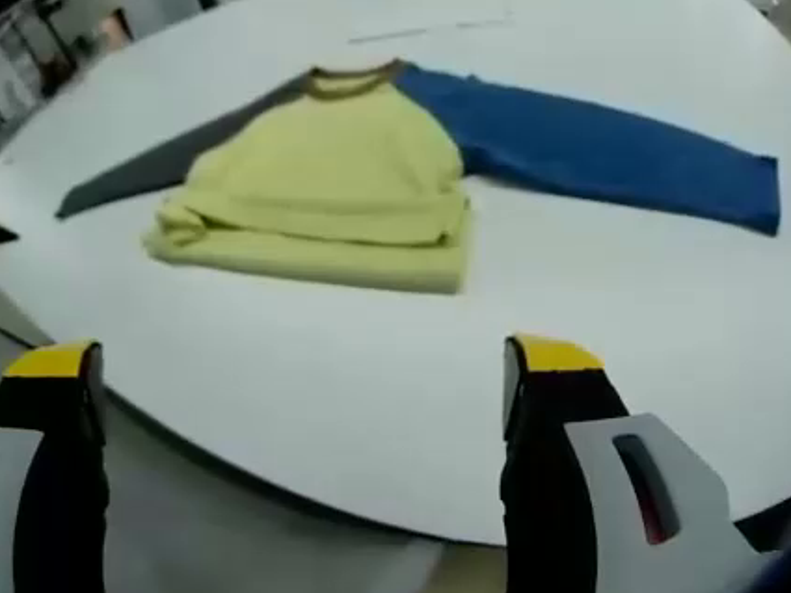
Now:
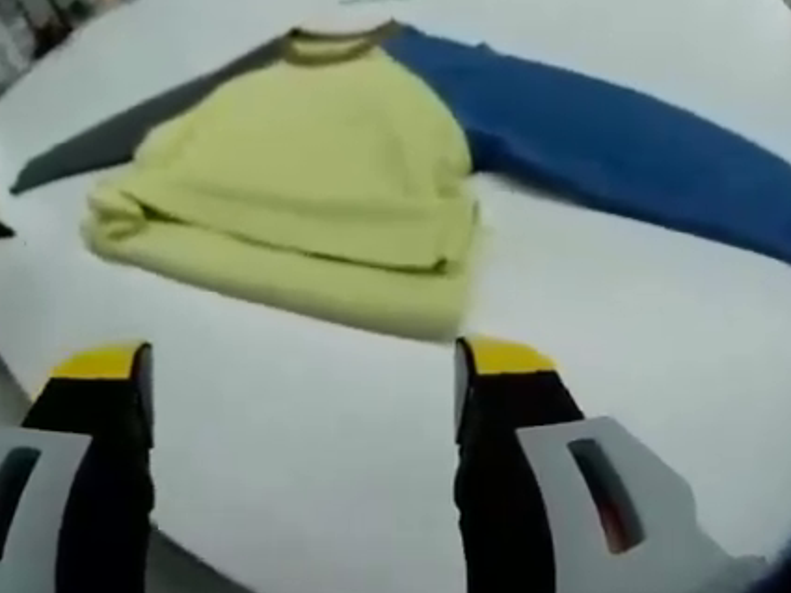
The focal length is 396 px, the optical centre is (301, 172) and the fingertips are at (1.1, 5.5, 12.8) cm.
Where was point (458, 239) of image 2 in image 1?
[454, 220]
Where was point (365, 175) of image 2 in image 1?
[382, 182]
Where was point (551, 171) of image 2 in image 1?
[528, 171]
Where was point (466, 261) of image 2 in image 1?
[460, 235]
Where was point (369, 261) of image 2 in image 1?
[389, 242]
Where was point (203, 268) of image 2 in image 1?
[258, 260]
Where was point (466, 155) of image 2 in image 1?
[459, 163]
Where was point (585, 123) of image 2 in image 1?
[554, 132]
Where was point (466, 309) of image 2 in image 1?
[464, 270]
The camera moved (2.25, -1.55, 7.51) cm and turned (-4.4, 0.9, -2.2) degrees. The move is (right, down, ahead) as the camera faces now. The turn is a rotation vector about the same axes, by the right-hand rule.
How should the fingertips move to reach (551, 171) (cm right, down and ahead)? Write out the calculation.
Match in image 1: (528, 171)
Lens distortion: too large to triangulate
Depth by eye ~ 19.6 cm
Right of the camera ~ 14.5 cm
Down from the camera ~ 0.0 cm
Offset = (right, down, depth) - fingertips = (14.5, 0.0, 19.6) - (1.1, 5.5, 12.8) = (13.4, -5.5, 6.8) cm
Would the fingertips close on that exact spot? no
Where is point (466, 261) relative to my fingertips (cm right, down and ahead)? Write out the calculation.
Match in image 1: (460, 235)
Lens distortion: small
With the camera's turn undone = (460, 235) rotated by (4.4, -0.9, 2.2) degrees = (449, 210)
Shift in y = 210 - 261 = -51 px
Pixels from centre = 210 - 172 = 38 px
Depth = (focal length * move down - pixels from centre * move ahead) / shift = (396 * (-1.55) - 38 * 7.51) / (-51) = (-613.8 - 285.38) / (-51) = -899.18 / (-51) = 17.6 cm
Right of the camera ~ 7.9 cm
Down from the camera ~ 4.3 cm
Offset = (right, down, depth) - fingertips = (7.9, 4.3, 17.6) - (1.1, 5.5, 12.8) = (6.8, -1.2, 4.8) cm
Would the fingertips close on that exact spot? no
